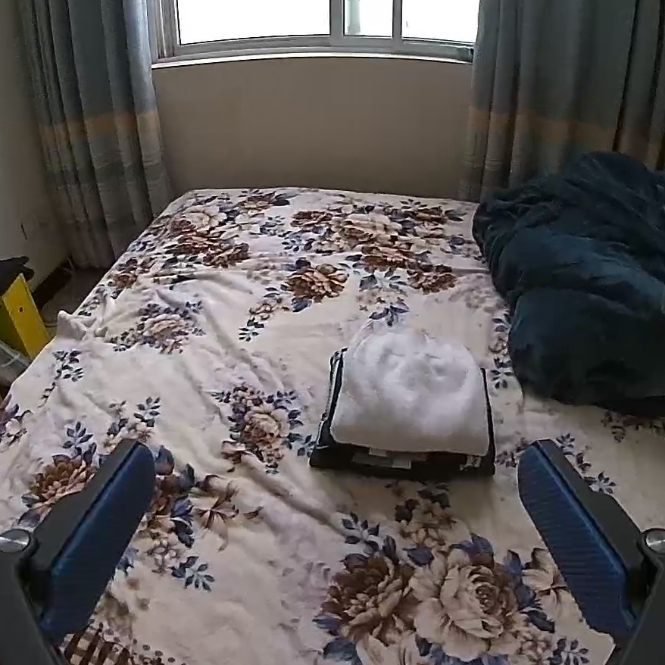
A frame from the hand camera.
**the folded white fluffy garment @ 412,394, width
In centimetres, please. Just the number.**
26.3

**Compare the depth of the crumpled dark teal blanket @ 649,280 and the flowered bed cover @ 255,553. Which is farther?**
crumpled dark teal blanket

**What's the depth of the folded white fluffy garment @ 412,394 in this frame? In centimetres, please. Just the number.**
78.2

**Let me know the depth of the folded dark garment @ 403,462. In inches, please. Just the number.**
28.4

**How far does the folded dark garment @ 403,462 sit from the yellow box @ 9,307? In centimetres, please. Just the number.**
155.0

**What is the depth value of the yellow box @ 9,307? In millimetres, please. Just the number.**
1459

